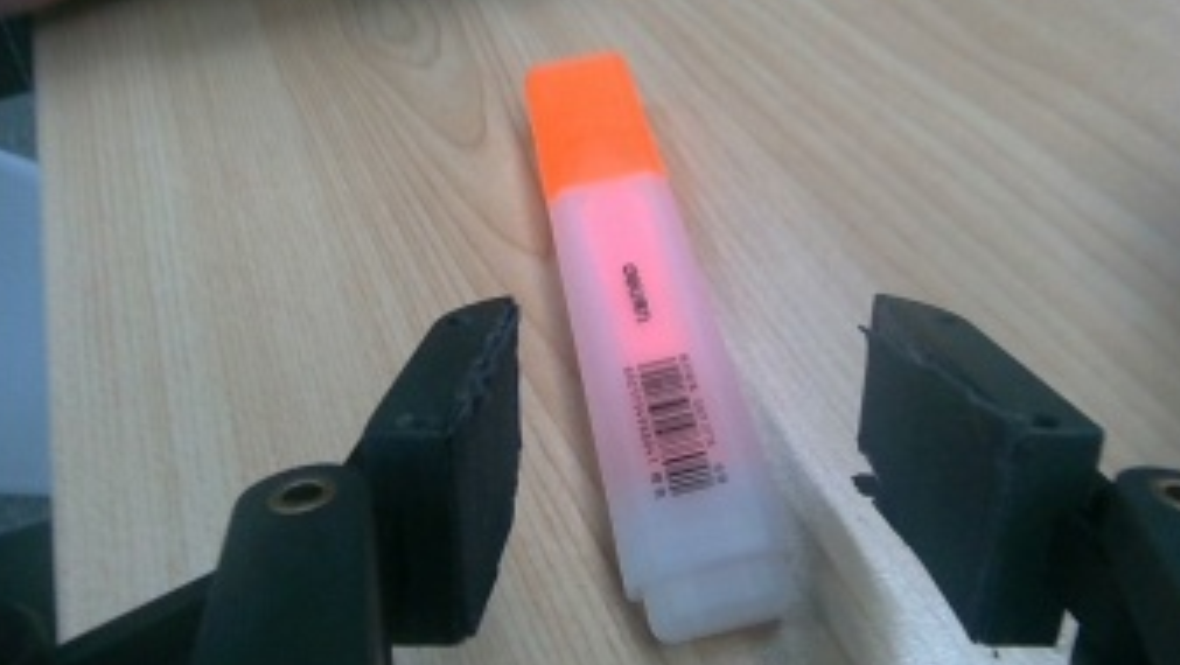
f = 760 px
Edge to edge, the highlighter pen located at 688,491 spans 23 mm.
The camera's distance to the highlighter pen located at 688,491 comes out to 111 mm.
